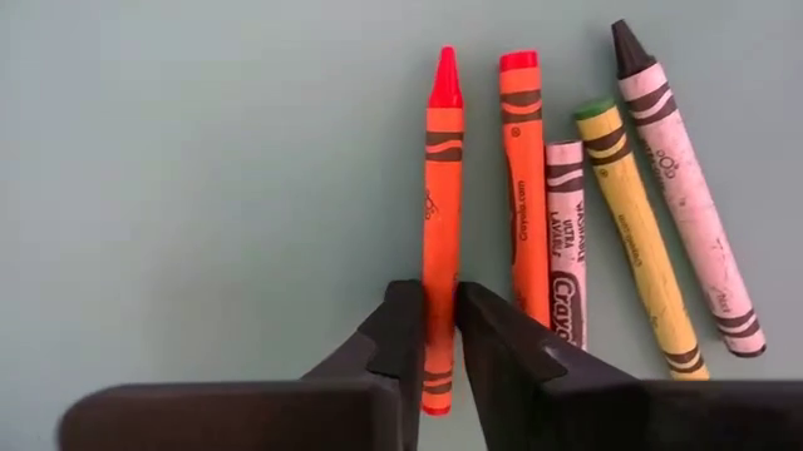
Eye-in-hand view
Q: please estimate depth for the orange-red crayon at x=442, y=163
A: about 3 inches
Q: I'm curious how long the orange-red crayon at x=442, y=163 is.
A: about 3 inches
